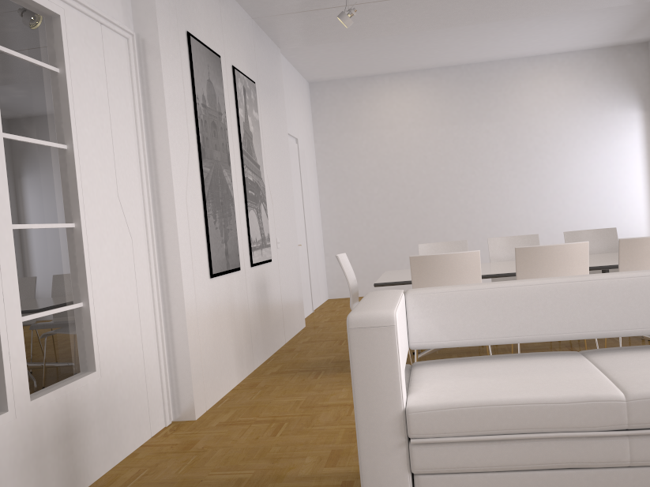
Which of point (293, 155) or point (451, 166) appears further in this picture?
point (451, 166)

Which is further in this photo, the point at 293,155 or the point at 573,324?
the point at 293,155

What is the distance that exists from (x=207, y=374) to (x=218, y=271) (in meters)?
0.79

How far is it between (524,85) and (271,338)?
251 inches

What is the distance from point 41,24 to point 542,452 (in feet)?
9.91

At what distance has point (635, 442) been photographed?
2.38 metres

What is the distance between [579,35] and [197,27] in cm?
644

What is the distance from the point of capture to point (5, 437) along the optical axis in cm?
286

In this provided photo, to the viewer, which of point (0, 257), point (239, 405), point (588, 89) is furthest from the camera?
point (588, 89)

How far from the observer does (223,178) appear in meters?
5.54

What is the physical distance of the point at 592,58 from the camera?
10.6m

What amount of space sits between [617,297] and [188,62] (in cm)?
337

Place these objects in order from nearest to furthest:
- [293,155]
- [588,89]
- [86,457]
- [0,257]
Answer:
[0,257] < [86,457] < [293,155] < [588,89]

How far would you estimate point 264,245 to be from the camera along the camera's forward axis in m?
6.67

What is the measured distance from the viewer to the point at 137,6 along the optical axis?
14.8 feet

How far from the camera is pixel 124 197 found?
164 inches

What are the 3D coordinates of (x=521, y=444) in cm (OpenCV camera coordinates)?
(69, 70, 243)

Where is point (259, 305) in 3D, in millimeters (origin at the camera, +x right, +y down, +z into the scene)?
(-597, 561, 6378)

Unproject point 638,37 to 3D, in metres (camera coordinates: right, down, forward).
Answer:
(4.54, -2.99, 10.13)

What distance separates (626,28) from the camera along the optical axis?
9.55m

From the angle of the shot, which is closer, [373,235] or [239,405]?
[239,405]

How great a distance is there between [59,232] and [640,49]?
9.70 meters

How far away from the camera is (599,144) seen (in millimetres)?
10636
